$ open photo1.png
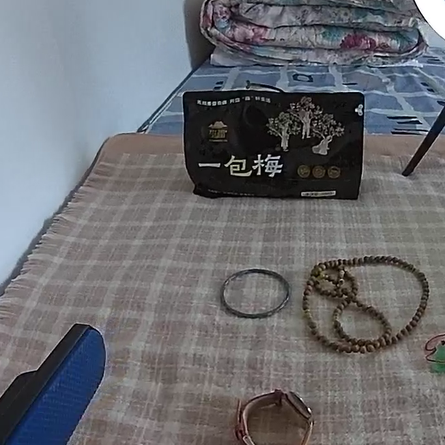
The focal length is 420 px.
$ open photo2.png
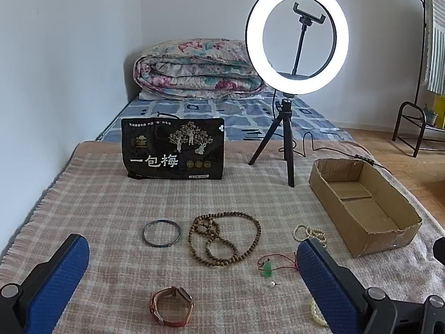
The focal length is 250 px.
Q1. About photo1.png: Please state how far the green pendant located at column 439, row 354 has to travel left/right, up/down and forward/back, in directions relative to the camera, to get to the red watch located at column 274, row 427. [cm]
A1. 14.8 left, 3.8 down, 4.6 back

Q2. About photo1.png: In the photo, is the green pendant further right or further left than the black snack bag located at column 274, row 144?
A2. right

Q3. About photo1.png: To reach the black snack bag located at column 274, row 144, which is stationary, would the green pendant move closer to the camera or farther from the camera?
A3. farther

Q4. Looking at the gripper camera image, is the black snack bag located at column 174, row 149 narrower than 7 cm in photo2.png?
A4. nope

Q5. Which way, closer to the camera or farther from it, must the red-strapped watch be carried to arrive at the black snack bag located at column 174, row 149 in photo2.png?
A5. farther

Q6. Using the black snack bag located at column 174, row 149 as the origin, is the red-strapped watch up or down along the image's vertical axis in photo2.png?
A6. down

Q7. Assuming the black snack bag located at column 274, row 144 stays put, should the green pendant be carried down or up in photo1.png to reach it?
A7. up

